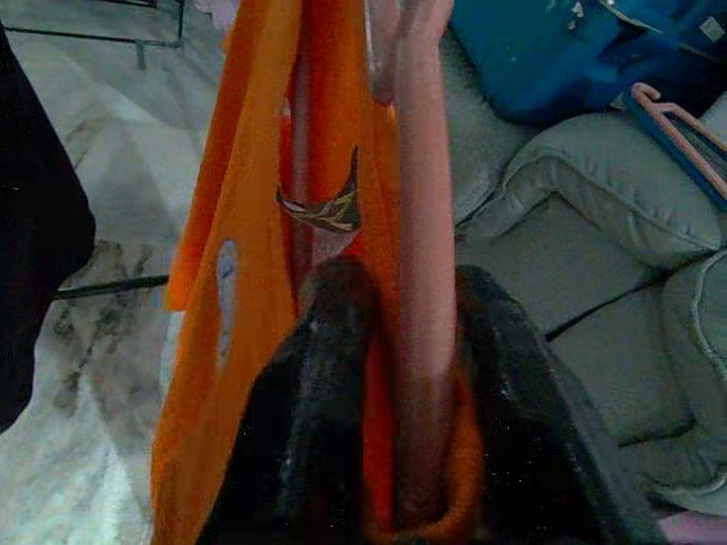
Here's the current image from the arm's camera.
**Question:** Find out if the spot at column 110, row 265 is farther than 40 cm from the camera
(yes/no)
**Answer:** yes

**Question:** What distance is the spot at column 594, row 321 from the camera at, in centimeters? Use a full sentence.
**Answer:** The spot at column 594, row 321 sits 60.8 cm from the camera.

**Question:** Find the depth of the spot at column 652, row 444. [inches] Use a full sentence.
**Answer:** In camera coordinates, the spot at column 652, row 444 has a depth of 20.5 in.

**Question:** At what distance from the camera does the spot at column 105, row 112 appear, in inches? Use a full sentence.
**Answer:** From where the picture was taken, the spot at column 105, row 112 is about 37.0 in away.

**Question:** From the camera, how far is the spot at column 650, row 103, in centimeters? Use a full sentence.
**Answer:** Seen from the camera, the spot at column 650, row 103 lies at a depth of 55.7 cm.

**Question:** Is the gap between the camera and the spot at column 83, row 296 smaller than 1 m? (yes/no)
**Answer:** yes

